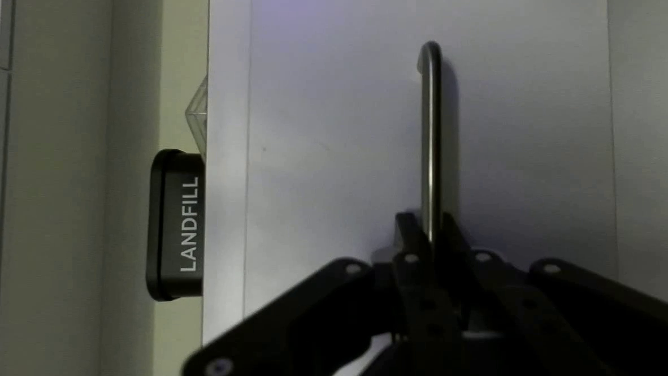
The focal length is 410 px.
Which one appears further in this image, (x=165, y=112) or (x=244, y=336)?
(x=165, y=112)

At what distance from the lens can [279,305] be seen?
104mm

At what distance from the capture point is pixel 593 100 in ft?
0.608

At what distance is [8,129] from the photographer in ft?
2.139

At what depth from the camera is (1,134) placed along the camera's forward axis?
642 mm

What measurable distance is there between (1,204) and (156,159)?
12.67 inches

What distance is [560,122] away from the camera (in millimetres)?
185

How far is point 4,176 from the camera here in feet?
2.111

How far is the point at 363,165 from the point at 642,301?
12.2 cm

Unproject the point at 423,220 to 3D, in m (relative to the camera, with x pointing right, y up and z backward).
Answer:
(0.040, -0.014, -0.181)

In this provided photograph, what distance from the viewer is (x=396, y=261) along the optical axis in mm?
127

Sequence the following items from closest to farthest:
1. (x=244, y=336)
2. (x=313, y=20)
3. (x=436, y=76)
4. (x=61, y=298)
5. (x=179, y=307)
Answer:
(x=244, y=336)
(x=436, y=76)
(x=313, y=20)
(x=61, y=298)
(x=179, y=307)

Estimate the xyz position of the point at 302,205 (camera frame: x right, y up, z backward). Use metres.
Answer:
(-0.015, -0.009, -0.202)

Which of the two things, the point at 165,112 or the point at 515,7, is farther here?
the point at 165,112

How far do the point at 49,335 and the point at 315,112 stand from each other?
779 millimetres

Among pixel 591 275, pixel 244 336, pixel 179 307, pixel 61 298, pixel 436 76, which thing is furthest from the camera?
pixel 179 307

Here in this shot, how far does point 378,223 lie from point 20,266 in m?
0.713

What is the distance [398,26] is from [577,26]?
0.082 m

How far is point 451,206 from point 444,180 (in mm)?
12

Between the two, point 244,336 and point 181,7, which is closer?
point 244,336

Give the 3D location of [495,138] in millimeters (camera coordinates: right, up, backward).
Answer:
(74, 23, -188)

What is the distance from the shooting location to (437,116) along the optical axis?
0.187m

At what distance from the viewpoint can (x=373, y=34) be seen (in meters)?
0.206
